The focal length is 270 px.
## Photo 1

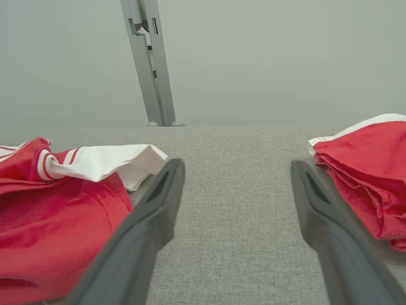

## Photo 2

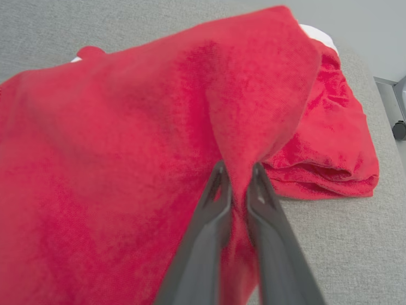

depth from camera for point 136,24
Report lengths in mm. 282 millimeters
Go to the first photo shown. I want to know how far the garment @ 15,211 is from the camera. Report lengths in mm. 256 millimeters
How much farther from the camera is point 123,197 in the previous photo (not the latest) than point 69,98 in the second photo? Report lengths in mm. 138 millimeters
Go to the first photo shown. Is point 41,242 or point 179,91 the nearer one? point 41,242
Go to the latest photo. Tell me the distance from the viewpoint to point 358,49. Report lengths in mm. 714 millimeters
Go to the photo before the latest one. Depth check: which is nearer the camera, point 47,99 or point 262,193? point 262,193
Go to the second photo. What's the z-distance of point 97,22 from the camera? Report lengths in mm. 271 millimeters
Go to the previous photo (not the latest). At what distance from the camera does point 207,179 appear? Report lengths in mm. 302 millimeters
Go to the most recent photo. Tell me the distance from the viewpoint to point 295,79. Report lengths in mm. 95 millimeters
